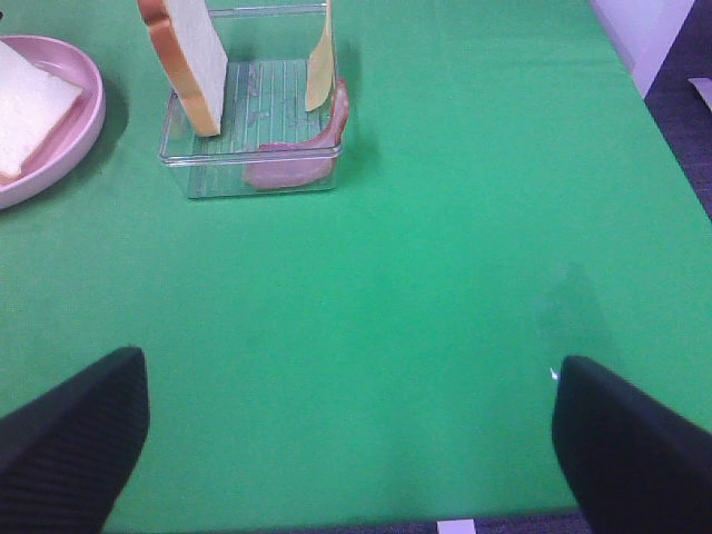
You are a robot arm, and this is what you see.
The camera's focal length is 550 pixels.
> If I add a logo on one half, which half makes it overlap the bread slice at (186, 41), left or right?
left
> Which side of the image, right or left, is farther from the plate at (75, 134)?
right
